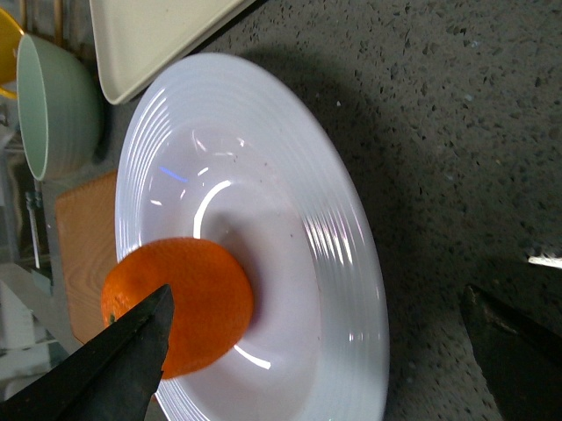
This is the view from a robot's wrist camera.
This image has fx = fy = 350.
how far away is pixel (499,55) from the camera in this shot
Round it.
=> About 0.10 meters.
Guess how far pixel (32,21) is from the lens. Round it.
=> Close to 0.53 meters.
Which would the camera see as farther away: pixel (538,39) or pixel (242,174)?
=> Pixel (242,174) is the more distant one.
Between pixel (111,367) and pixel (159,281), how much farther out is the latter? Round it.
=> Approximately 0.08 meters.
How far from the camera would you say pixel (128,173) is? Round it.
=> Depth: 0.22 meters.
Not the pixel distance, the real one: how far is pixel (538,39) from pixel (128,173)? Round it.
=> That's roughly 0.21 meters.
